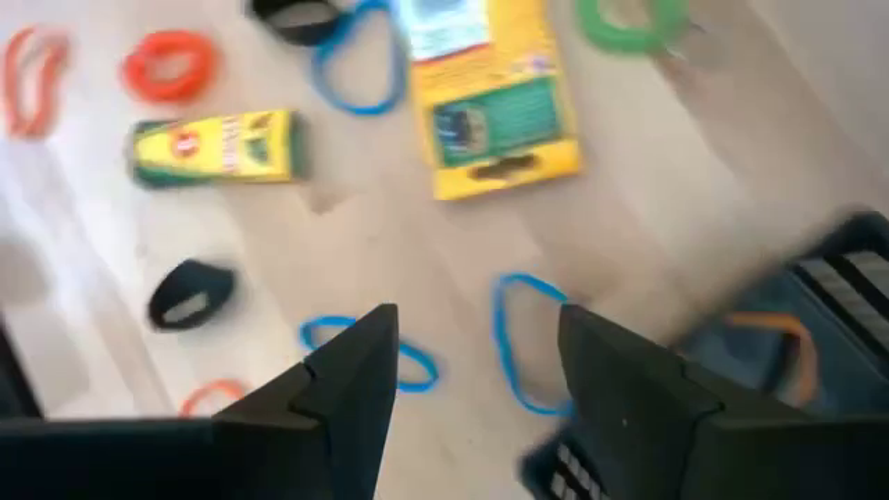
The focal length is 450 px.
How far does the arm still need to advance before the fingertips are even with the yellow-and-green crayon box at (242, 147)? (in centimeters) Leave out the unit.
15.2
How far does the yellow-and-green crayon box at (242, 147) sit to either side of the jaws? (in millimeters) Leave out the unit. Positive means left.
120
